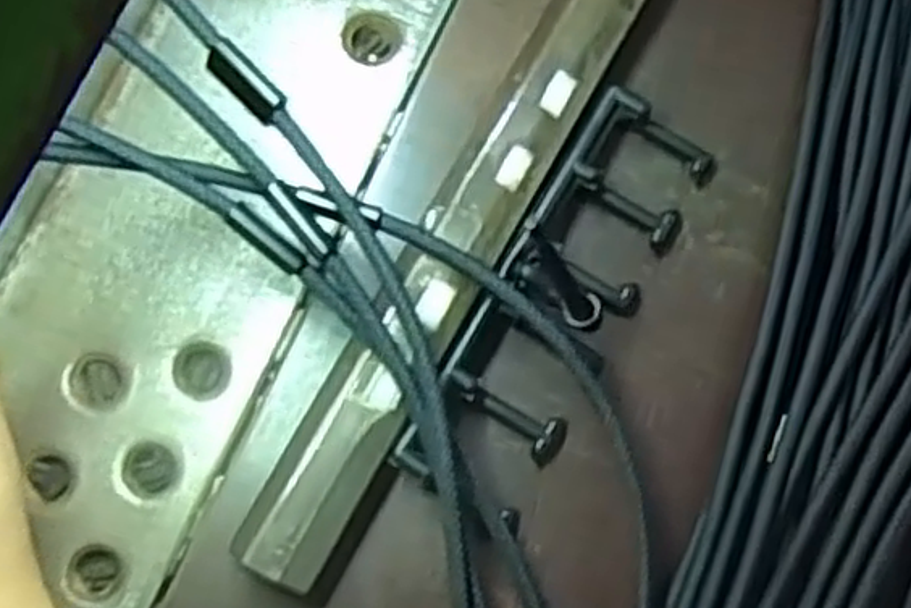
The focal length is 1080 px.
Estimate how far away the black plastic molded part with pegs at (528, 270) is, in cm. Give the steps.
Edges: (648, 104), (428, 490)
True span ≈ 10.8 cm
Span in pixels = sqrt((648 - 428)^2 + (490 - 104)^2) = 444 px
Depth = focal length * true span / span in pixels = 1080 * 10.8 / 444 = 26.3 cm
